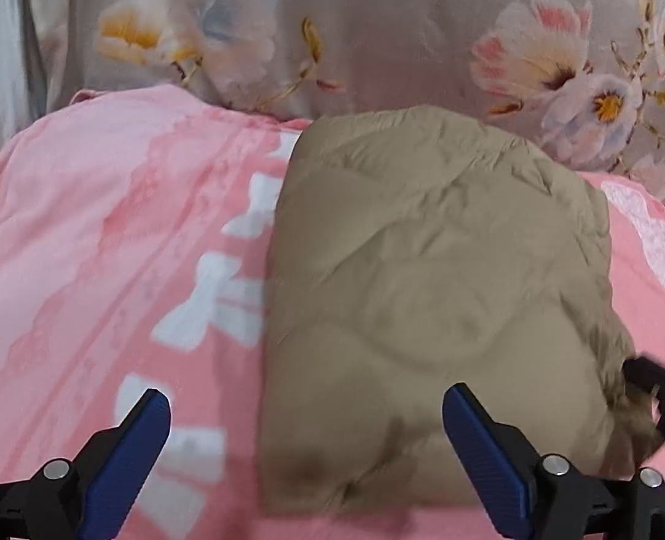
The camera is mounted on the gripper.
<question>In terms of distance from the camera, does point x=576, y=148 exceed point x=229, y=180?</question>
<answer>yes</answer>
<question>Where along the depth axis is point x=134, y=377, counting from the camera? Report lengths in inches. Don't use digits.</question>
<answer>nine inches</answer>
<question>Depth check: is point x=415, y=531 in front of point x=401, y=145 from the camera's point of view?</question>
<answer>yes</answer>
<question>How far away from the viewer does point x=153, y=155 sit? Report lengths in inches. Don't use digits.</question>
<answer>fifteen inches</answer>
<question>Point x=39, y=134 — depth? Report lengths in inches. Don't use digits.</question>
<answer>fifteen inches</answer>
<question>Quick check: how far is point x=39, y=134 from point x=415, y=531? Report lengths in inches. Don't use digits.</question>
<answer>twenty-four inches</answer>
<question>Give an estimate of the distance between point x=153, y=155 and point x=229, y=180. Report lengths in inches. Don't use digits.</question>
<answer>four inches</answer>
